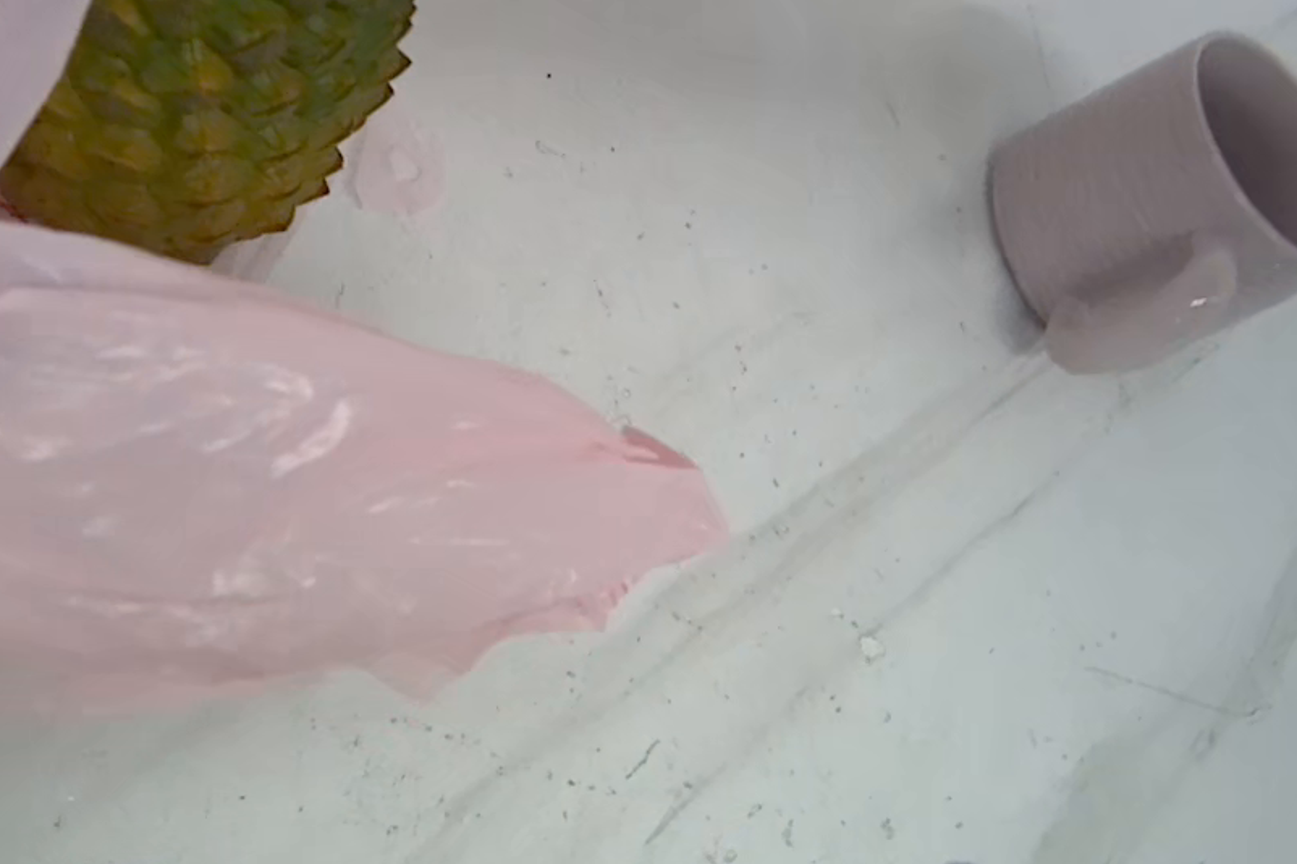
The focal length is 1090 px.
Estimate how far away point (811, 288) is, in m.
0.37
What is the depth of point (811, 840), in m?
0.30
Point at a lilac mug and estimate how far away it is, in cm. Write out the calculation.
Location: (1176, 198)
Endpoints: (1113, 81), (1235, 324)
Size in pixels = sqrt((1235 - 1113)^2 + (324 - 81)^2) = 272 px
True size ≈ 9.0 cm
Depth = focal length * true size / size in pixels = 1090 * 9.0 / 272 = 36.1 cm
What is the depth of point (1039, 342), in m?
0.42
